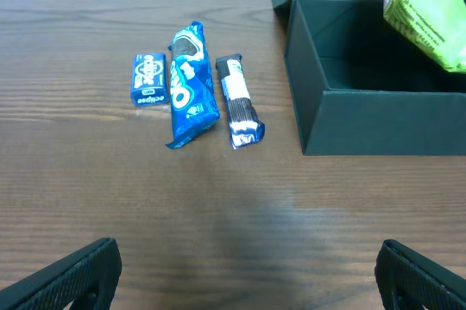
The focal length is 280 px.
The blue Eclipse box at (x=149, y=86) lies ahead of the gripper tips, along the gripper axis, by 23.6 centimeters.
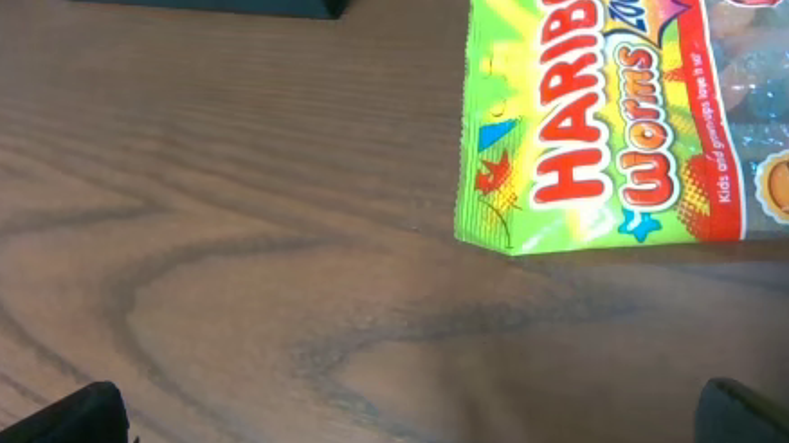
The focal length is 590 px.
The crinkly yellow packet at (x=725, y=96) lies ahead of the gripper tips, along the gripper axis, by 11.9 centimeters.
